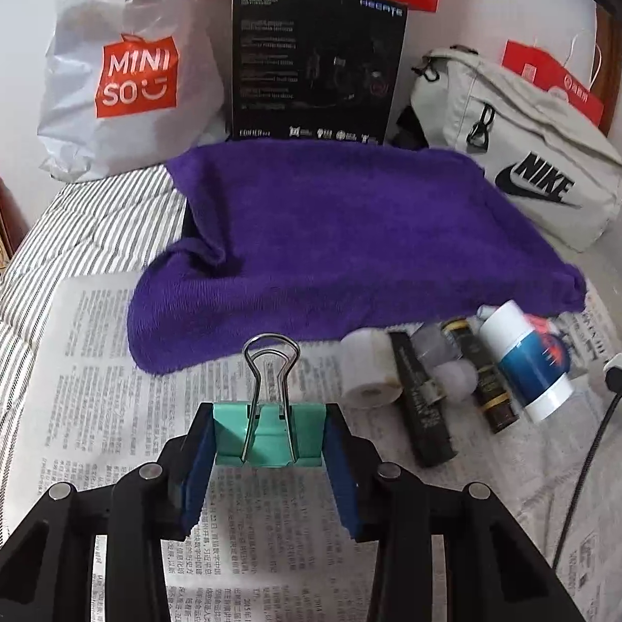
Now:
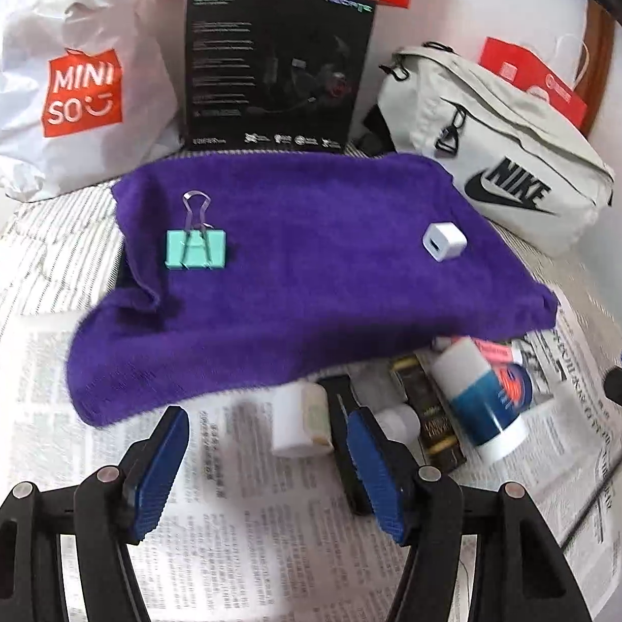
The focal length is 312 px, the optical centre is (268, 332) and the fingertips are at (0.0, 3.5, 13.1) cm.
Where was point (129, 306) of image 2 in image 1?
[198, 254]
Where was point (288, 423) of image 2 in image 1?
[358, 365]
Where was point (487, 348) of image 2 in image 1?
[526, 319]
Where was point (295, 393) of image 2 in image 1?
[364, 338]
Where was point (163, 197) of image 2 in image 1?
[220, 173]
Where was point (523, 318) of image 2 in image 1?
[557, 295]
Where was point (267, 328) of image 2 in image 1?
[330, 283]
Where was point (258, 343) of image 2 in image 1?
[321, 298]
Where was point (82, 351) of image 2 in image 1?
[147, 294]
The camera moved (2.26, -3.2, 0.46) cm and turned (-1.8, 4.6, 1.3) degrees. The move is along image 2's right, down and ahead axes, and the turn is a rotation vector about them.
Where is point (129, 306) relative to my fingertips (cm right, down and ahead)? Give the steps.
Same point in image 1: (198, 254)
Lens distortion: small
Corrected for the turn = (198, 254) rotated by (1.8, -4.6, -1.3) degrees = (168, 244)
Shift in y = 244 - 306 = -62 px
Pixels from centre = 244 - 332 = -88 px
Depth = (focal length · move down - pixels from centre · move ahead) / shift = (312 · (-3.2) - (-88) · 0.46) / (-62) = (-998.4 - (-40.48)) / (-62) = -957.92 / (-62) = 15.5 cm
Right of the camera ≈ -7.4 cm
Down from the camera ≈ -1.4 cm
From the fingertips = (right, down, depth) - fingertips = (-7.4, -1.4, 15.5) - (0.0, 3.5, 13.1) = (-7.4, -4.9, 2.4) cm
Between the fingers? no
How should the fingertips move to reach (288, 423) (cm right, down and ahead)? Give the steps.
Same point in image 1: (358, 365)
Lens distortion: small
Corrected for the turn = (358, 365) rotated by (1.8, -4.6, -1.3) degrees = (332, 353)
Shift in y = 353 - 423 = -70 px
Pixels from centre = 353 - 332 = 21 px
Depth = (focal length · move down - pixels from centre · move ahead) / shift = (312 · (-3.2) - 21 · 0.46) / (-70) = (-998.4 - 9.66) / (-70) = -1008.06 / (-70) = 14.4 cm
Right of the camera = (x - centre x) · depth / focal length = (288 - 268) · 14.4 / 312 = 0.9 cm
Down from the camera = (y - centre y) · depth / focal length = (423 - 332) · 14.4 / 312 = 4.2 cm
From the fingertips = (right, down, depth) - fingertips = (0.9, 4.2, 14.4) - (0.0, 3.5, 13.1) = (0.9, 0.7, 1.3) cm
Between the fingers? maybe
